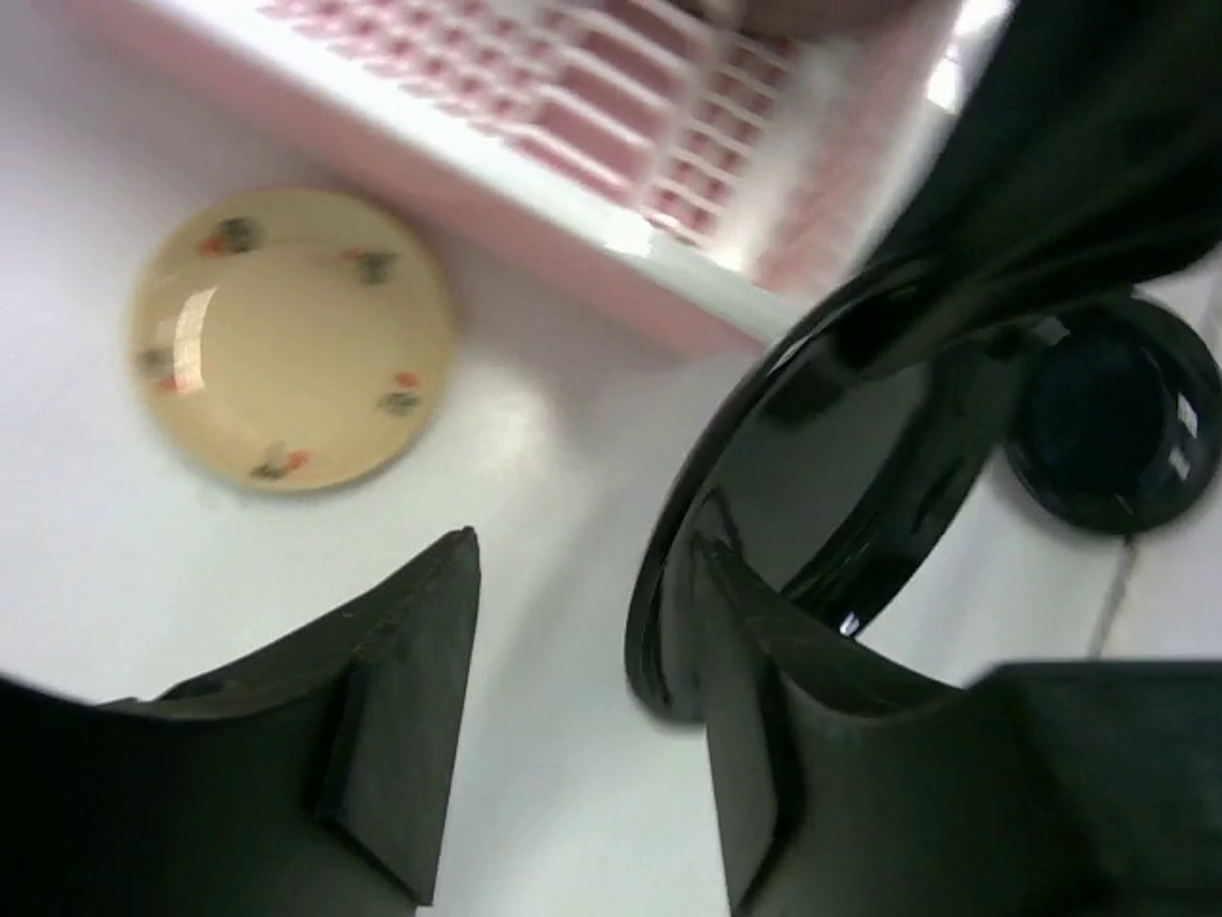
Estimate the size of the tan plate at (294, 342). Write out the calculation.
Physical span ≈ 15.0 cm
Edges: (134, 340), (453, 340)
Span in the image = 453 - 134 = 319 px
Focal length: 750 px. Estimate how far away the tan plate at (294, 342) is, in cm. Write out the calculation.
Depth = focal length × physical span / span in the image = 750 × 15.0 / 319 = 35.3 cm
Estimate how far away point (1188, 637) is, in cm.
44.2
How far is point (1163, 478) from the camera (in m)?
0.435
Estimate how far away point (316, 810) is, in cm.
7.0
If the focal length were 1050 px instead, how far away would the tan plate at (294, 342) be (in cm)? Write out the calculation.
Depth = focal length × physical span / span in the image = 1050 × 15.0 / 319 = 49.4 cm
